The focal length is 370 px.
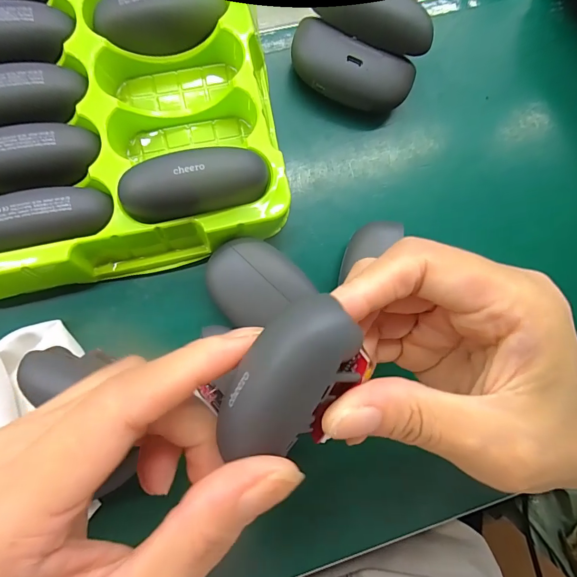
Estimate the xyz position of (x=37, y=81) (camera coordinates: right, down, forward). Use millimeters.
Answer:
(-114, -94, 167)

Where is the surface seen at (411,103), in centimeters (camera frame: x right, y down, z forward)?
(7.4, -11.2, 22.2)

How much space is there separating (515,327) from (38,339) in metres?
0.208

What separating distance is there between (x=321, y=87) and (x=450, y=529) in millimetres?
399

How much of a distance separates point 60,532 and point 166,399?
0.038 meters

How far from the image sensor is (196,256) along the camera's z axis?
0.650 ft

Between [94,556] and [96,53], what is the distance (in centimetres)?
20.5

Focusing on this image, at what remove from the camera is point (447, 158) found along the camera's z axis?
22.2cm

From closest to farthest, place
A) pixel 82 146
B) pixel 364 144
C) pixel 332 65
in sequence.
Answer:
pixel 82 146, pixel 332 65, pixel 364 144

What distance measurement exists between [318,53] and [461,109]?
0.097m

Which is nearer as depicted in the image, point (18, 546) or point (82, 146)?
point (18, 546)

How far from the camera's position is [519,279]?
0.114 m

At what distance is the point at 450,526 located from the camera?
358mm

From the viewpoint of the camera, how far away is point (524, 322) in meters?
0.113

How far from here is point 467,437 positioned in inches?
4.33

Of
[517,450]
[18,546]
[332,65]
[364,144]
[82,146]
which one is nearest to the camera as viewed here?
[18,546]

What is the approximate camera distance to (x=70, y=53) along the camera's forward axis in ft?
0.580

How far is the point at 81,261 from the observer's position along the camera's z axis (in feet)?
0.574

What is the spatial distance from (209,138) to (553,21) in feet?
0.765

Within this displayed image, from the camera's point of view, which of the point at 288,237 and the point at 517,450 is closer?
the point at 517,450

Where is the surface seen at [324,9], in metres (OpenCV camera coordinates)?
(0.018, -0.141, 0.186)

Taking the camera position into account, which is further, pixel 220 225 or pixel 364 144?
pixel 364 144

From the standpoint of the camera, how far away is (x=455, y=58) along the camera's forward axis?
228 mm
